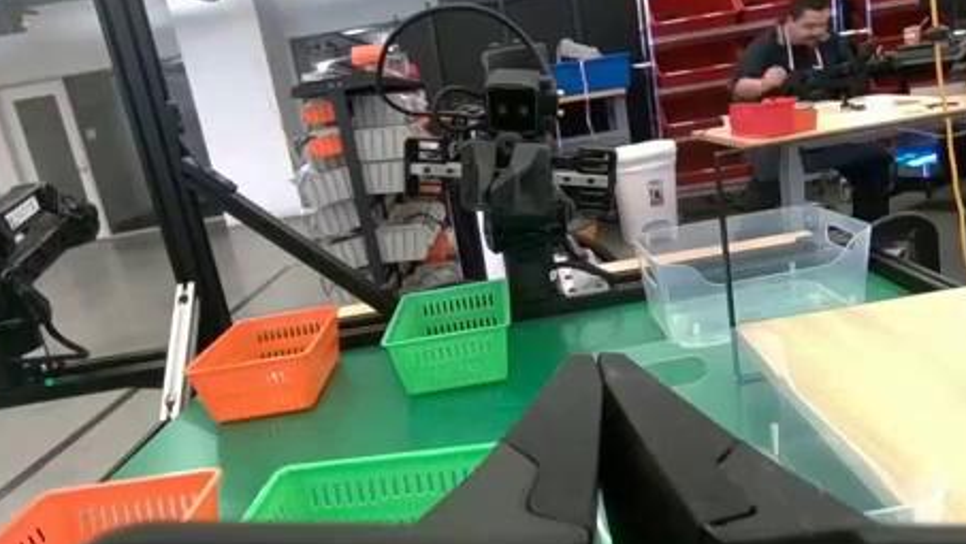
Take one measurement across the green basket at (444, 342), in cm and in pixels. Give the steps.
True size ≈ 10.5 cm
Edge pixels: (387, 348), (505, 329)
Size in pixels = √((505 − 387)² + (348 − 329)²) = 120 px
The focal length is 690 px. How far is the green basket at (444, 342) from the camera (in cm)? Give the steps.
Depth = focal length × true size / size in pixels = 690 × 10.5 / 120 = 60.4 cm
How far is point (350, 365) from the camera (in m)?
0.71
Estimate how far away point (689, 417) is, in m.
0.08
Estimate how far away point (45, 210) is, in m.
0.82
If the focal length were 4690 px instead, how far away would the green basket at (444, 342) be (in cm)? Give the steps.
Depth = focal length × true size / size in pixels = 4690 × 10.5 / 120 = 410.4 cm
